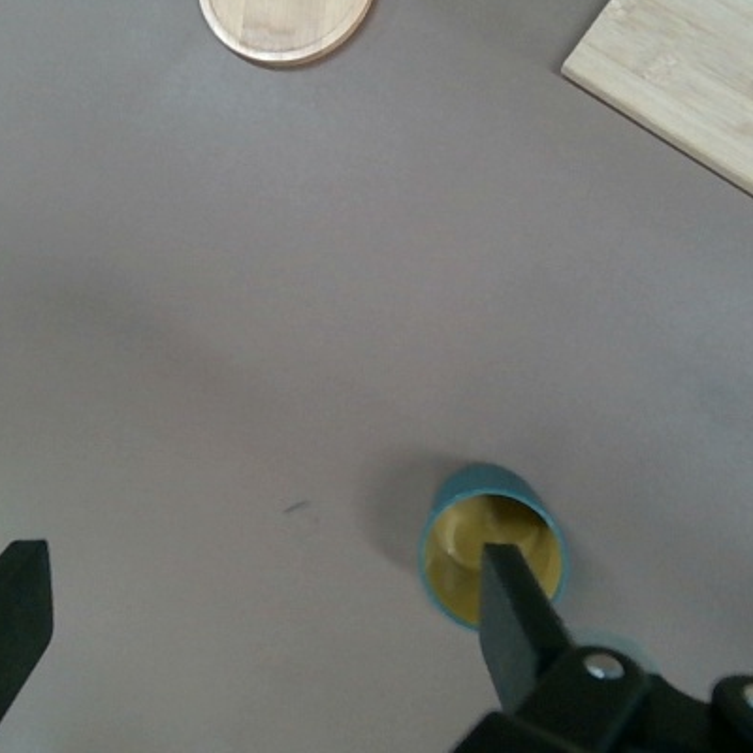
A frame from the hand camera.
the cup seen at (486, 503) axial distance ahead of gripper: 32.4 cm
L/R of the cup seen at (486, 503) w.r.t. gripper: right
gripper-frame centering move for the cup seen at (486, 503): right 12.9 cm; down 9.9 cm
